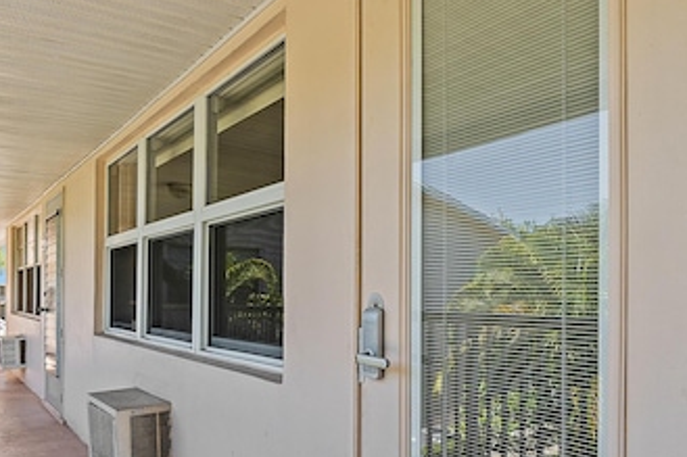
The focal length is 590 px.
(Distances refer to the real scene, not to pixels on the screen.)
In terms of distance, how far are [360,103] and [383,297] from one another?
64 cm

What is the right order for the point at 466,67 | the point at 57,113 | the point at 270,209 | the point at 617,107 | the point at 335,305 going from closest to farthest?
the point at 617,107, the point at 466,67, the point at 335,305, the point at 270,209, the point at 57,113

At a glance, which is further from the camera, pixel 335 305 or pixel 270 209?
pixel 270 209

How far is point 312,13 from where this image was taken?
2234 millimetres

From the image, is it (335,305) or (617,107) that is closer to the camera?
(617,107)

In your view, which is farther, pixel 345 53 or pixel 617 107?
pixel 345 53

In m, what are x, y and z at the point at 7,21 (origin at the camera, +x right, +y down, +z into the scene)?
(-1.43, -0.87, 2.64)

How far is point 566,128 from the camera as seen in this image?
1325mm

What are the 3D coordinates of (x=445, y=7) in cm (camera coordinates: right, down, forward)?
(29, -61, 169)

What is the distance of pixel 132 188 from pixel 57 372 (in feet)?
8.26

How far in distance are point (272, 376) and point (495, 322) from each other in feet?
3.94

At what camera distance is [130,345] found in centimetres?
392

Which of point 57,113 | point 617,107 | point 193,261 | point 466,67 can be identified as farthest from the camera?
point 57,113

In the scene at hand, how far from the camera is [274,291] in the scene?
2.51 meters

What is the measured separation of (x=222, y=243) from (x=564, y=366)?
79.9 inches

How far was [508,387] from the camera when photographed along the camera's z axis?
4.52ft

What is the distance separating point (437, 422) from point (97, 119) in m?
3.42

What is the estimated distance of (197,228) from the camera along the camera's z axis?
3.11 metres

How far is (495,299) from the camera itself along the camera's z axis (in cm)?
144

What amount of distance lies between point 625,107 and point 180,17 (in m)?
2.03

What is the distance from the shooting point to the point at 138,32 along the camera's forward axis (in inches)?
109

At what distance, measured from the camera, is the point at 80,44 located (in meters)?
2.89

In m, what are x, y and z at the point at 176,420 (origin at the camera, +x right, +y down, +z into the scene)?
(-0.91, 1.06, 3.16)
